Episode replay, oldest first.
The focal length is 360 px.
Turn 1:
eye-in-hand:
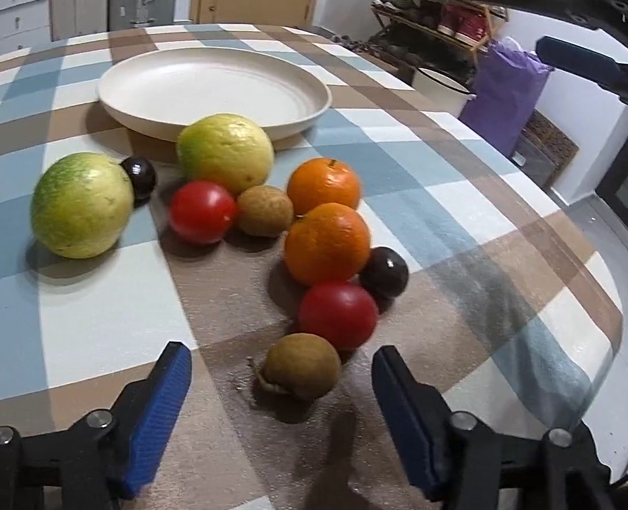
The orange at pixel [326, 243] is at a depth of 146 millimetres.
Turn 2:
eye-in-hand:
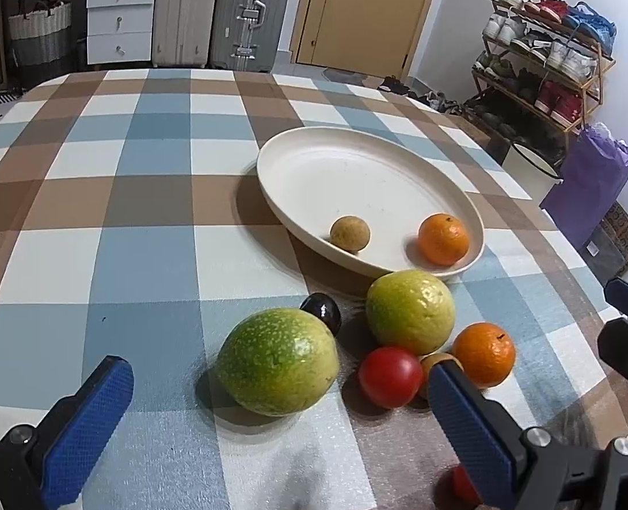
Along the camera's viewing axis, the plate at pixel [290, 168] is 301 millimetres out.
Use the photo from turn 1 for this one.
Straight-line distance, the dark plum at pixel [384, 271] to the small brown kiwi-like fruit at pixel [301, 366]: 64 millimetres.
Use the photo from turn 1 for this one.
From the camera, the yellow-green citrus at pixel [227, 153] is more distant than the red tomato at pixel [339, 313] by 31 millimetres.
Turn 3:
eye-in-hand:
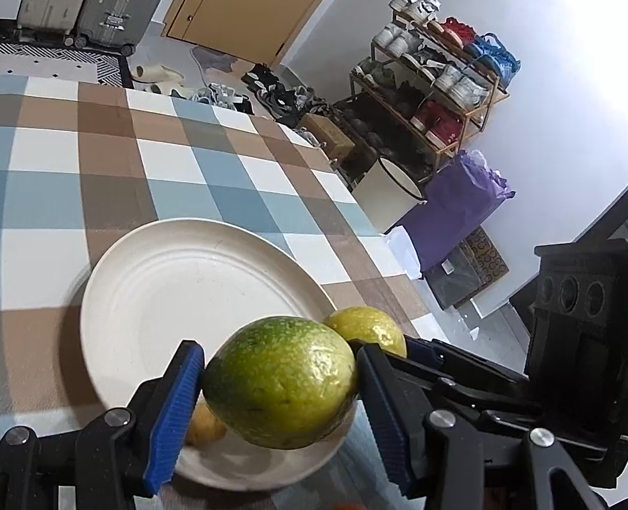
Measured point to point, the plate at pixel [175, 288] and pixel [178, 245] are 35 millimetres apart.
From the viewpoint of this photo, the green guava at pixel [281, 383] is 97 millimetres away.
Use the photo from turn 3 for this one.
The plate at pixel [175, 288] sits 234 millimetres from the camera.
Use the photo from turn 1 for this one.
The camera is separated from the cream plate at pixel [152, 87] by 274 millimetres.
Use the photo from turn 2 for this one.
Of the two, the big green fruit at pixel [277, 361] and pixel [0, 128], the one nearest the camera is the big green fruit at pixel [277, 361].
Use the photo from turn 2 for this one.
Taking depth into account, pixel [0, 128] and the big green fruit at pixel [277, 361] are 409 millimetres apart.
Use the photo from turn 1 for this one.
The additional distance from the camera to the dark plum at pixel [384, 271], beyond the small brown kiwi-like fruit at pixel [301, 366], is 43 millimetres.
